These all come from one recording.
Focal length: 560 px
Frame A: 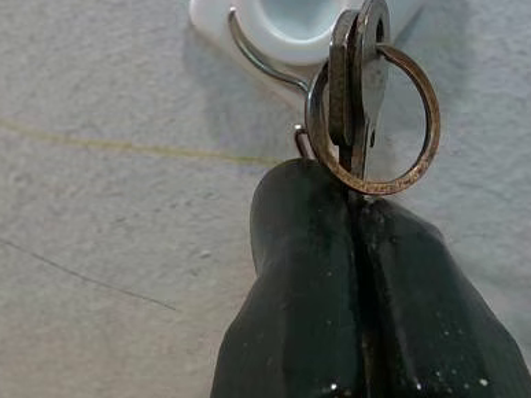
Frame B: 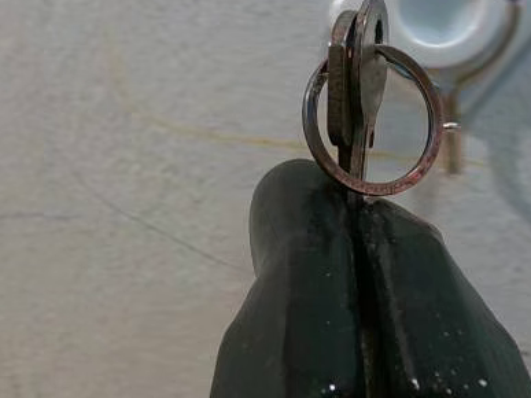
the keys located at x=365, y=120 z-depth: 10.0 centimetres
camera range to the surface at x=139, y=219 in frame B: 18.9 centimetres
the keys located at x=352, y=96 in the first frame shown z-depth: 10.0 centimetres
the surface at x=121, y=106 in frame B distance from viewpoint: 18.0 centimetres
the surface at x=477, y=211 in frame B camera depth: 14.7 centimetres
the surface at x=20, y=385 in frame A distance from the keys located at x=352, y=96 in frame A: 14.7 centimetres
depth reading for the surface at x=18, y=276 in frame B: 21.7 centimetres
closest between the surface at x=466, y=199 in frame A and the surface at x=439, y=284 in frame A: the surface at x=439, y=284 in frame A
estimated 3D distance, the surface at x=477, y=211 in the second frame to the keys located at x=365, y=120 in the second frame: 6.3 centimetres
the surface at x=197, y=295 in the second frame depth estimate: 18.8 centimetres
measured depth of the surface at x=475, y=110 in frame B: 13.9 centimetres
